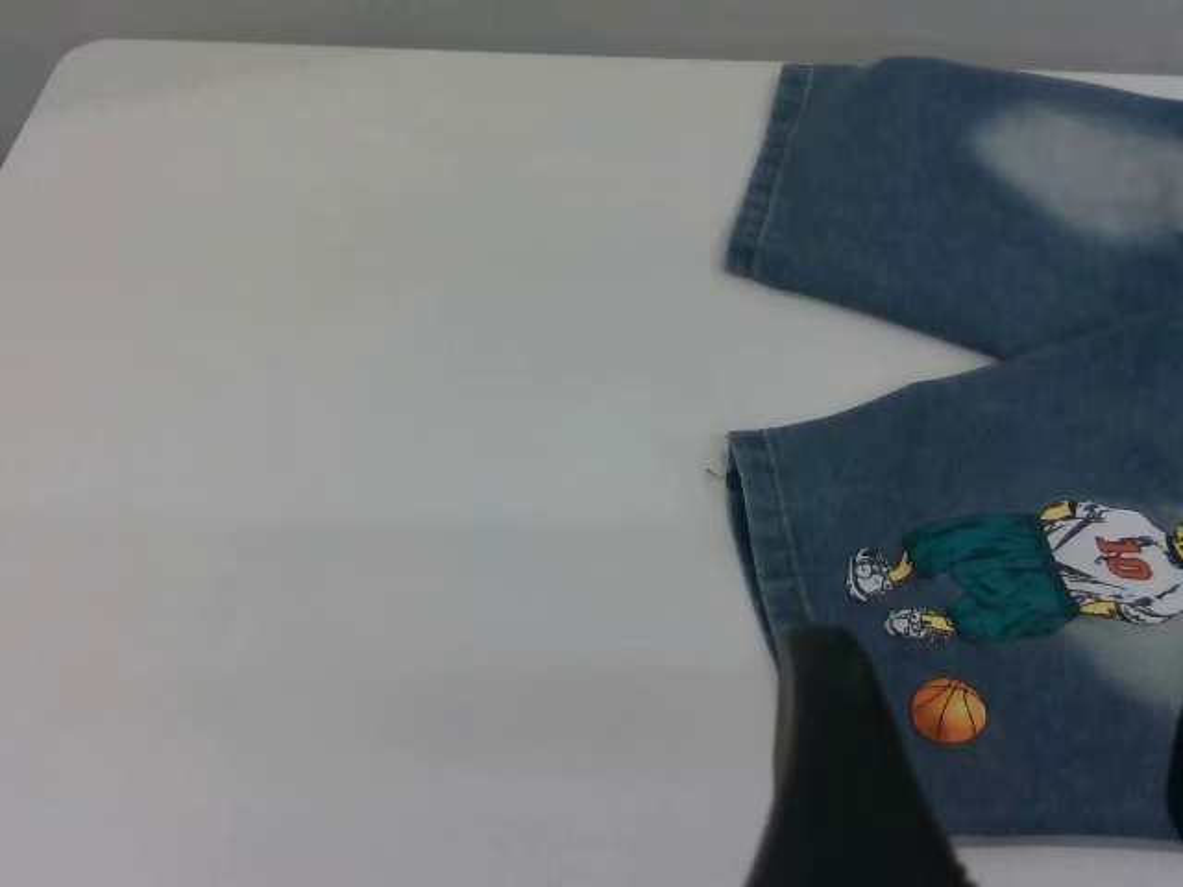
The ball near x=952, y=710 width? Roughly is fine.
3 centimetres
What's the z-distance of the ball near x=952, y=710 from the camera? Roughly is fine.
44 centimetres
